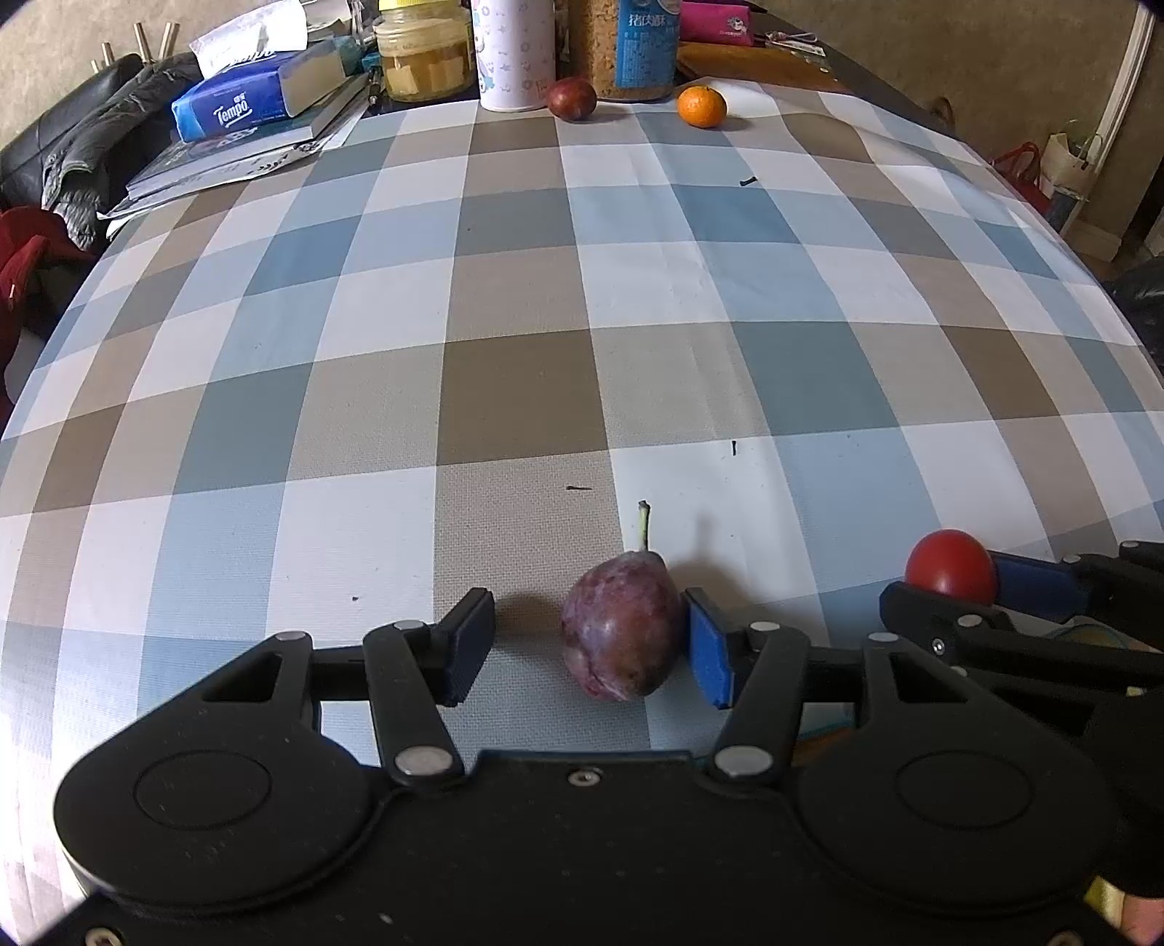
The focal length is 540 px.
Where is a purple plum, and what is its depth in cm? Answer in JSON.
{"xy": [623, 625], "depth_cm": 12.9}
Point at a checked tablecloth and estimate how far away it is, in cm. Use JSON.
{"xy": [508, 349], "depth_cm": 22.7}
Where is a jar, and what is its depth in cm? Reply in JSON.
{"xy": [424, 52], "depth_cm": 34.9}
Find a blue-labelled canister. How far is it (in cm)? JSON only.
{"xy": [631, 46], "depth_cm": 33.1}
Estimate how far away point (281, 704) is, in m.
0.069
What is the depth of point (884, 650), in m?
0.086
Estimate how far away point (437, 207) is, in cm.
29.0
